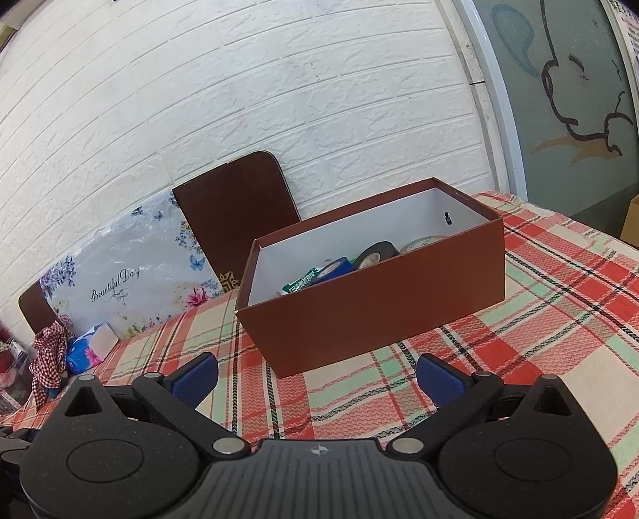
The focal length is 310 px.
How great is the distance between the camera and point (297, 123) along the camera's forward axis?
0.567 meters

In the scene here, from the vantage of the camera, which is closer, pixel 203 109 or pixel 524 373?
pixel 524 373

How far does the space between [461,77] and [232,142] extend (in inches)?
21.06

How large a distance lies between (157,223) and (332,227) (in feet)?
1.215

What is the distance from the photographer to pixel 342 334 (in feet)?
1.015

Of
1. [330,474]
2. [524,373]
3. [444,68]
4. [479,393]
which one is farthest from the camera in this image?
[444,68]

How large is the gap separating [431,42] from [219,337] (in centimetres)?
74.9

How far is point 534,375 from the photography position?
19.7 cm

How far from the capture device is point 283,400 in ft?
0.991

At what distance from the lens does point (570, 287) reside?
26.6cm

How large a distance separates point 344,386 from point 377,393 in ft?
0.128

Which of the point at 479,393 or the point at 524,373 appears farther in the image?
the point at 524,373

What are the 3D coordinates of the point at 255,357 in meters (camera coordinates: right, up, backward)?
(-0.085, -0.129, -0.386)

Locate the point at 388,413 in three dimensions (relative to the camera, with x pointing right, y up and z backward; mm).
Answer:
(61, -132, -236)

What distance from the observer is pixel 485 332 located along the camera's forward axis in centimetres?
27.9

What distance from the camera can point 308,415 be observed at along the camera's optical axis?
10.53 inches

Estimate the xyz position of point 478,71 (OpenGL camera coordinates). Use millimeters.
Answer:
(368, 450, -546)

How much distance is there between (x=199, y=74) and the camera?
19.76 inches

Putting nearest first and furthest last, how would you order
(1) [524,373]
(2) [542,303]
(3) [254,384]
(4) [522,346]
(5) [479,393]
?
1. (5) [479,393]
2. (1) [524,373]
3. (4) [522,346]
4. (2) [542,303]
5. (3) [254,384]

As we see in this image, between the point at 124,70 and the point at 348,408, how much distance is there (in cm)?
73.5

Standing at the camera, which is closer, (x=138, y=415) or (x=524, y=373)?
(x=138, y=415)

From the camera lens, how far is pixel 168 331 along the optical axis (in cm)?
55.1

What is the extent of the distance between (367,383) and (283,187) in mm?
416
